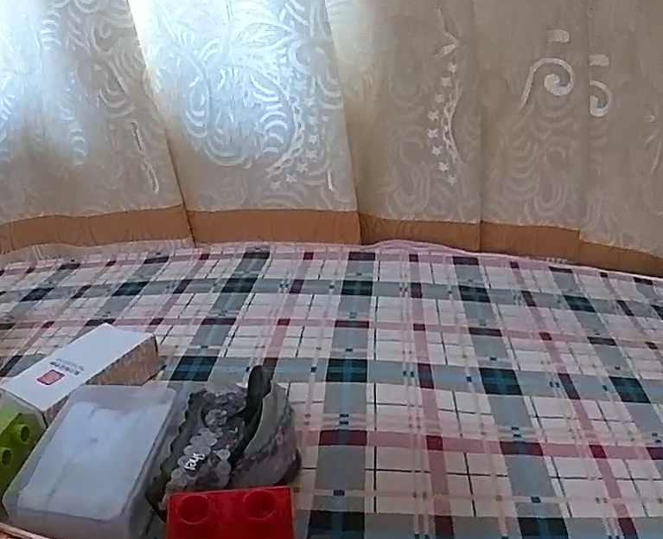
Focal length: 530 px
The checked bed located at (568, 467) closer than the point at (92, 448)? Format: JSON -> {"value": false}
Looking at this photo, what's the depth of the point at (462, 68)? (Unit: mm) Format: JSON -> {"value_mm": 389}
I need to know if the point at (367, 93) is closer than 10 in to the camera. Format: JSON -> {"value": false}
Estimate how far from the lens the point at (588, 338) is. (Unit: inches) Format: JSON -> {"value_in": 12.7}
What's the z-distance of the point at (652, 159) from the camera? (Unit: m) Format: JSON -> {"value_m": 0.401}
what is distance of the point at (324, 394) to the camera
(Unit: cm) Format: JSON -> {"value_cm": 25.7}
